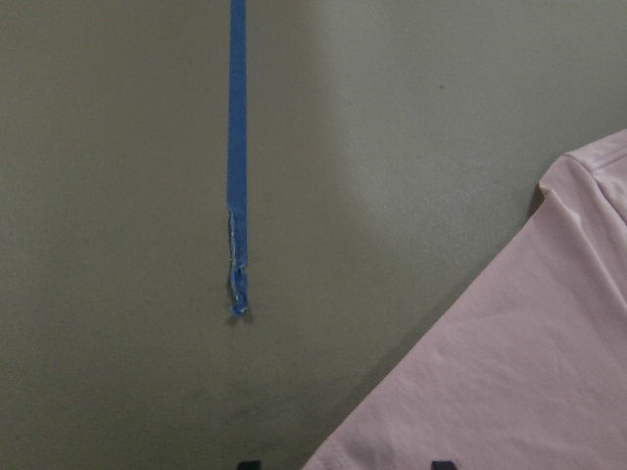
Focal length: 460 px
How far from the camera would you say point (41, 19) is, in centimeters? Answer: around 28.3 centimeters
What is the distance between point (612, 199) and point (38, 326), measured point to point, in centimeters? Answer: around 28.1 centimeters
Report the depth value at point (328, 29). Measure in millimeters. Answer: around 292 millimeters
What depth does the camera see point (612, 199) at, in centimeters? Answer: around 23.7 centimeters
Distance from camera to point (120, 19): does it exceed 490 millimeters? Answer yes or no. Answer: no
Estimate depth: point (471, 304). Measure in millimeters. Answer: around 206 millimeters
